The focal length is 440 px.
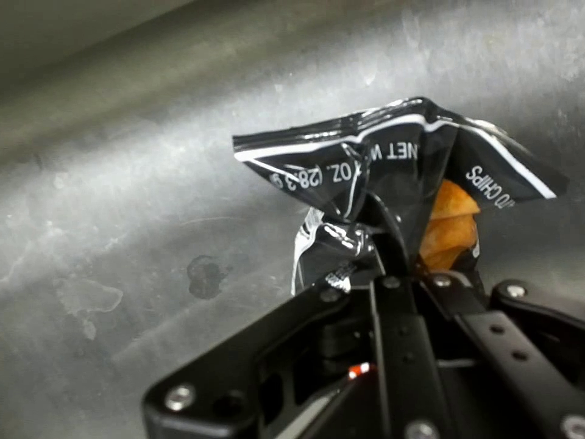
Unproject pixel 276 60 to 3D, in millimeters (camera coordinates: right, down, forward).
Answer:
(-7, -70, 194)

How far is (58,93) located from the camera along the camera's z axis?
206 millimetres

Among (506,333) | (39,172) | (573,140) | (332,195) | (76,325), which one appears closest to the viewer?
(506,333)

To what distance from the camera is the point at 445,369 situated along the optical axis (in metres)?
0.095

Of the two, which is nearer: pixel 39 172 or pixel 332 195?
pixel 332 195

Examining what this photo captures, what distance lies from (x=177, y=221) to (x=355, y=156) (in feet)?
0.387

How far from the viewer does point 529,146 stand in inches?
7.51

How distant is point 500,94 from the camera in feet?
0.611

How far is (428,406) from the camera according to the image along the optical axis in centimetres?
7.3

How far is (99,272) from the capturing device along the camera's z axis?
236 mm

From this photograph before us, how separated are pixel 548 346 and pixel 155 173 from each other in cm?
17.7

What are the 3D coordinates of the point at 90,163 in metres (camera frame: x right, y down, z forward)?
(-0.097, -0.027, 0.219)

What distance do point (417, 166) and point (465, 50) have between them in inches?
3.21

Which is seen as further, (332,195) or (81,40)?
(81,40)

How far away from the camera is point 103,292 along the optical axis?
0.784 ft

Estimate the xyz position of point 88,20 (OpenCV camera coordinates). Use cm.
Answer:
(-8.1, -7.9, 18.0)

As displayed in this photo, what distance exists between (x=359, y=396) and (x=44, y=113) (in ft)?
0.648

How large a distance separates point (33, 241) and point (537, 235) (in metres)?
0.248

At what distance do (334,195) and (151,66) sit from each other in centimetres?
11.3

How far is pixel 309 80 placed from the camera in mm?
195

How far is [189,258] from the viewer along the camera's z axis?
0.228 meters

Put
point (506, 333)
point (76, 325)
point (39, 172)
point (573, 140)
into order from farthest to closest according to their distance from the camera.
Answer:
point (76, 325) > point (39, 172) > point (573, 140) > point (506, 333)

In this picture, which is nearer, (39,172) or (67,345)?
(39,172)
